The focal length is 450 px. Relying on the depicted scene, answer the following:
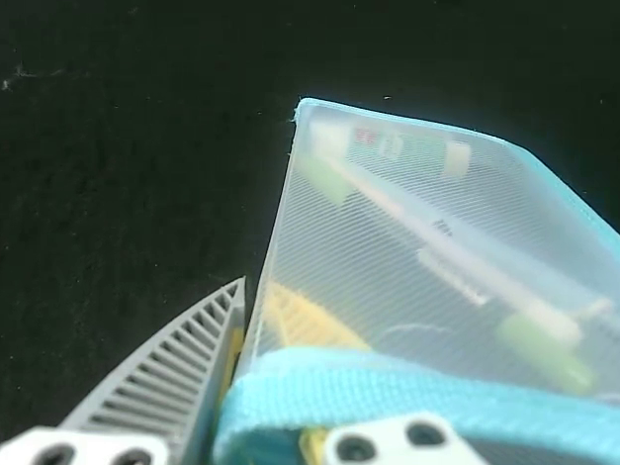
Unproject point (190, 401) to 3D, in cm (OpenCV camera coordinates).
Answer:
(-2.4, 3.4, 8.9)

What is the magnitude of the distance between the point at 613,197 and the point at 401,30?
0.170 meters

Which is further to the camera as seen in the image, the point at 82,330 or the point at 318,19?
the point at 318,19

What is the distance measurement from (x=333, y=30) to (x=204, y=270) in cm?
18.4

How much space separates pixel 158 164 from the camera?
0.263 metres

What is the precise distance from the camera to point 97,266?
0.787ft

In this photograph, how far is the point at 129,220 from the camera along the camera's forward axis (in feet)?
0.820

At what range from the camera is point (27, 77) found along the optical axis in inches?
10.96

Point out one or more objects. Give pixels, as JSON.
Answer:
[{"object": "teal zip band", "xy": [408, 388]}]

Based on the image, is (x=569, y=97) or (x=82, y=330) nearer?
(x=82, y=330)

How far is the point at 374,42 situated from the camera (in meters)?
0.303

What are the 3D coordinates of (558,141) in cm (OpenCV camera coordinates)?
(15.4, -5.6, 28.4)

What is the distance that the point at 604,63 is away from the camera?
30.7 centimetres

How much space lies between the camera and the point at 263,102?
0.282 m

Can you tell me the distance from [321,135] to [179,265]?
0.349ft

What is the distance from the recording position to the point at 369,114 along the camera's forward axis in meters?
0.270

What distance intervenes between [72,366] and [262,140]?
15.9cm
